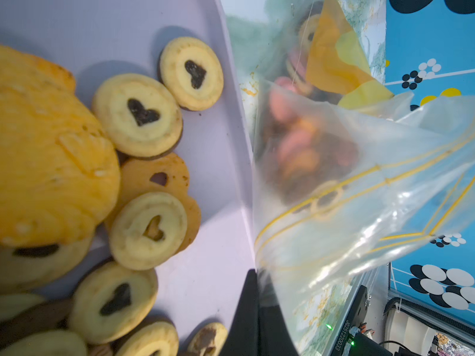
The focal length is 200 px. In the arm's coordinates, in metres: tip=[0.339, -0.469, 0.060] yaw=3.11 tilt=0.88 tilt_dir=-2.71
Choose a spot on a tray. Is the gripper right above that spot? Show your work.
Tray: at (106, 39)
Where the gripper would land: (253, 280)
Error right in the image ≈ -0.044 m
Error up in the image ≈ 0.098 m
Image right, in the arm's axes = (cos(yaw), sin(yaw)) = (cos(3.11), sin(3.11)) = (-1.000, 0.032)
Image up, in the arm's axes = (-sin(yaw), cos(yaw)) = (-0.032, -1.000)
Move = error right * image right + error up * image up = -0.044 * (-1.000, 0.032) + 0.098 * (-0.032, -1.000) = (0.041, -0.099) m
Goal = tip + move = (0.339, -0.469) + (0.041, -0.099) = (0.380, -0.568) m
Distance to move = sqrt(0.041^2 + (-0.099)^2) = 0.107 m
Lined up (within 0.02 m)? 0.107 >= 0.02, so no
